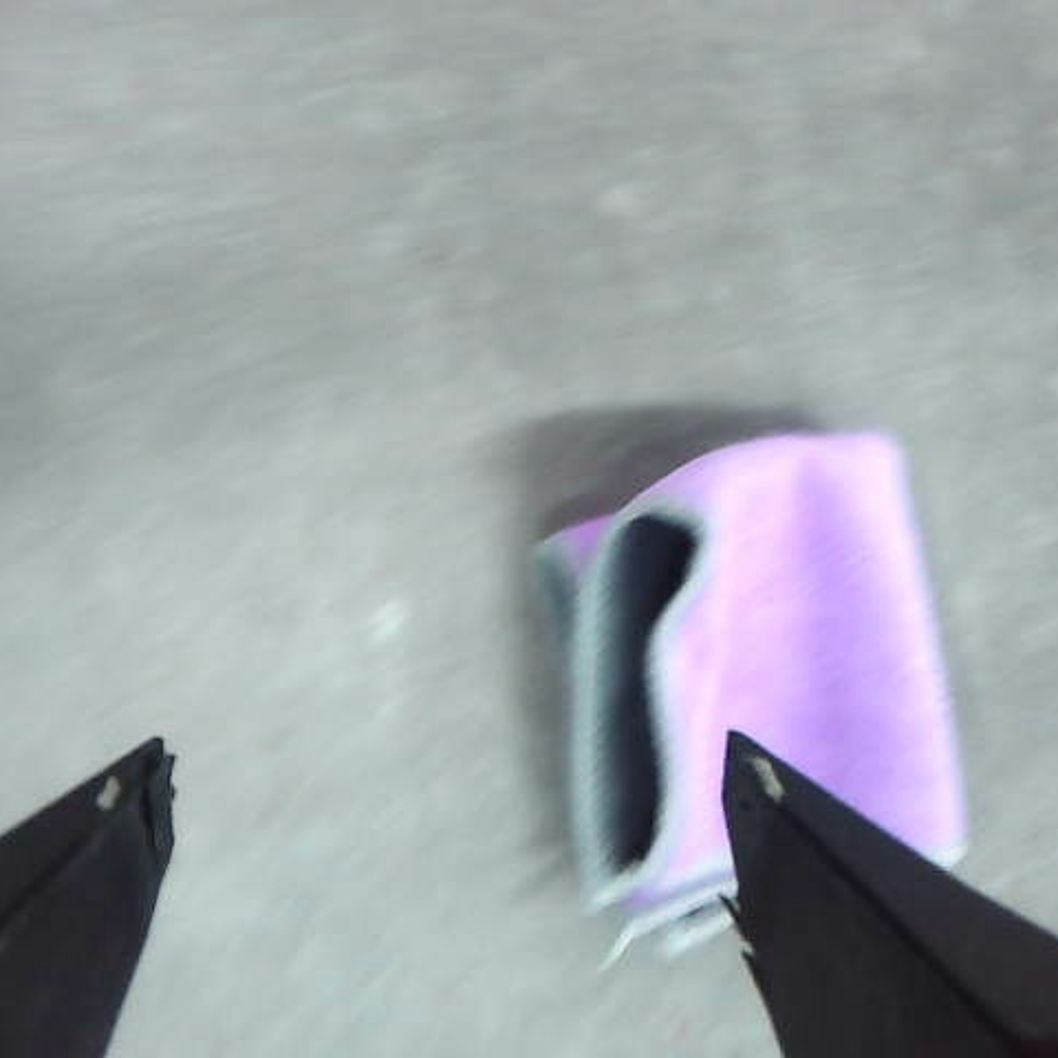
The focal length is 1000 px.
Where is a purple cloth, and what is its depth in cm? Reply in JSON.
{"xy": [790, 638], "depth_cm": 28.6}
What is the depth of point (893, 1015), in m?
0.085
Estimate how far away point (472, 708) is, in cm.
28.5
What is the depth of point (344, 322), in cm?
27.8
